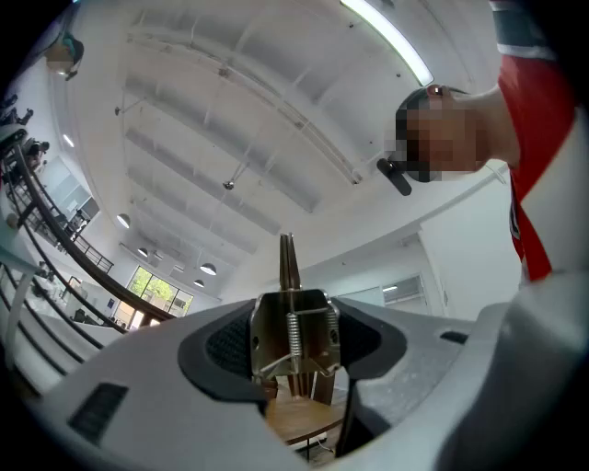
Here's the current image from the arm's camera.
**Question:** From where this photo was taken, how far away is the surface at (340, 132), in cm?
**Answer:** 175.6

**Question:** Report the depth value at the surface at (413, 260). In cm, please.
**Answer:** 266.0

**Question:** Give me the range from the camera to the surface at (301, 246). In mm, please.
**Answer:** 2729

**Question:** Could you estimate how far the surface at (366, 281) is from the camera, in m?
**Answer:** 3.281

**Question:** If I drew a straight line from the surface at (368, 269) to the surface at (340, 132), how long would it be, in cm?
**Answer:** 321.3

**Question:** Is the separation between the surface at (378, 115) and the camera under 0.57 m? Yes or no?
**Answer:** no

